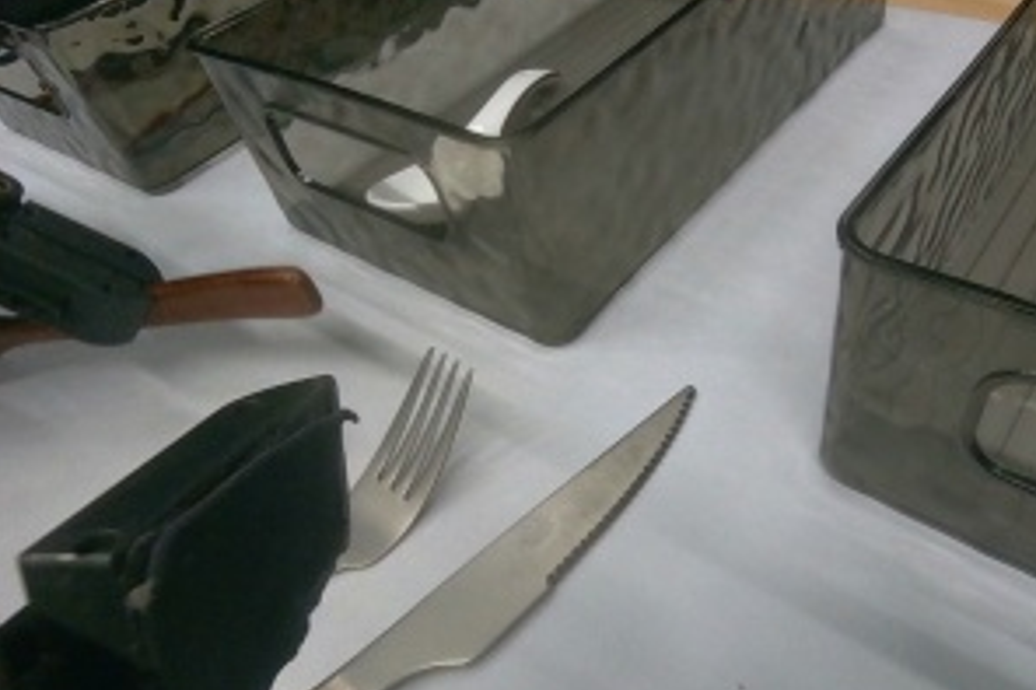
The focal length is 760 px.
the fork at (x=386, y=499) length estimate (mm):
61
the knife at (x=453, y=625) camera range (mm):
183
